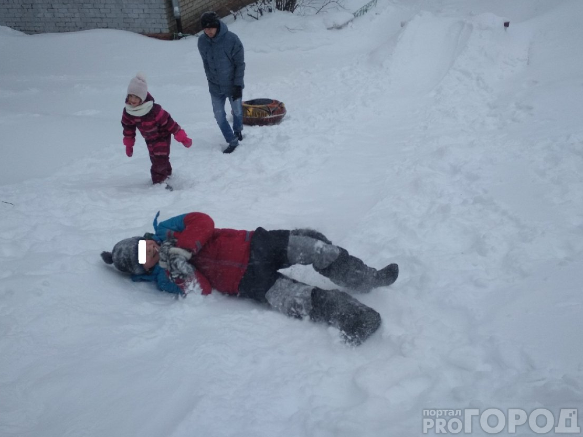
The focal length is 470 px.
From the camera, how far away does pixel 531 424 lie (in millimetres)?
2121

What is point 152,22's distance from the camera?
11.4 m

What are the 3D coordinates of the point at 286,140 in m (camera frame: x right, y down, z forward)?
(-0.07, -1.04, 6.24)

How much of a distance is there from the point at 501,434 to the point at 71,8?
43.9ft

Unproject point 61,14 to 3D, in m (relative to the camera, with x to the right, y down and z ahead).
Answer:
(-6.00, -5.32, 12.06)

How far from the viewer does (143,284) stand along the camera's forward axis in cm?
359

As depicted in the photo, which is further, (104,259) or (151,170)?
(151,170)

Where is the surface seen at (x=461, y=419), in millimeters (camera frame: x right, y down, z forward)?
(786, 932, 2215)

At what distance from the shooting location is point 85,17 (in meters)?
11.9

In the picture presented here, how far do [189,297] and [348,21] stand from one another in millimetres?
10630

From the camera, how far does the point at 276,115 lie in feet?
22.9

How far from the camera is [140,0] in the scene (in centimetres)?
1121

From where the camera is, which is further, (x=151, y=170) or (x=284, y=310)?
(x=151, y=170)

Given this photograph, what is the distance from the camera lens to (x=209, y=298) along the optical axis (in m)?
3.37

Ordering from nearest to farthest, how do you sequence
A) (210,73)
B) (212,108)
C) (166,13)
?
(210,73), (212,108), (166,13)

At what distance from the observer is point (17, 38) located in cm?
1178

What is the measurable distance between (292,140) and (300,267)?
2727 mm

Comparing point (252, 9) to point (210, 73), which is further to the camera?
point (252, 9)

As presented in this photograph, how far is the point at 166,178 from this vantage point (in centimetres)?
543

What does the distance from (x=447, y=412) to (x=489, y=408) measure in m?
0.19

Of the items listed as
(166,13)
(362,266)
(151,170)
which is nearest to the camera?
(362,266)

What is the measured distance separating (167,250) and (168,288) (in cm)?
32

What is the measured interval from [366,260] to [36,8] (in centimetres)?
1267
